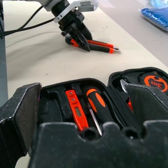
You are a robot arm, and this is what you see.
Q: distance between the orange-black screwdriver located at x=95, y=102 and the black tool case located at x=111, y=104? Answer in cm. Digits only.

2.7

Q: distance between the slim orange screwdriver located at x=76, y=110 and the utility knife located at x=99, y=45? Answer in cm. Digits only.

20.5

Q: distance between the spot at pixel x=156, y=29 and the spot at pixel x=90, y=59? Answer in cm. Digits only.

30.9

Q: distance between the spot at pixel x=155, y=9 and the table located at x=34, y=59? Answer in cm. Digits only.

46.7

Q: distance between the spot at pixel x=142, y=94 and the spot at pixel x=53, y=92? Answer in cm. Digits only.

17.8

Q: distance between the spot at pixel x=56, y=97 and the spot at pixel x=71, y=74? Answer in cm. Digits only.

7.3

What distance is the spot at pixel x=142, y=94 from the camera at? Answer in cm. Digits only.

8.2

